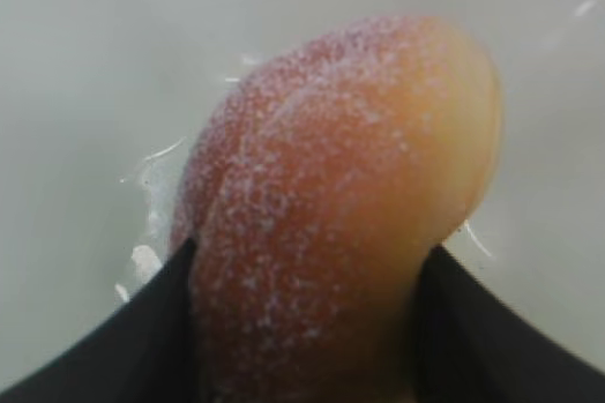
(1) Looking at a transparency of this image from its reverse side, is the wavy green plate near x=45, y=99 to the left or right?
Solution: Right.
(2) Which side of the frame, left or right, is free of the wavy green plate near x=45, y=99?
Solution: Right.
